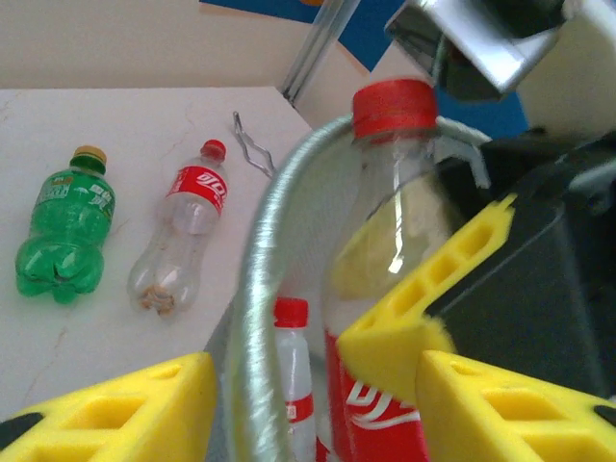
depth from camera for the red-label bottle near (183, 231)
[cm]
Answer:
around 36.7 centimeters
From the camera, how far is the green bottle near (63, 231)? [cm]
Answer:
around 30.4 centimeters
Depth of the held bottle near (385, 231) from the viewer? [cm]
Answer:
around 12.5 centimeters
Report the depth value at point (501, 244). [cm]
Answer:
around 9.3 centimeters
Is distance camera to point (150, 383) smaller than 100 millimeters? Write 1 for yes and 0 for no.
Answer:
1
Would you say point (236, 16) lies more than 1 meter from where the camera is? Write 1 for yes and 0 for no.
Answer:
0
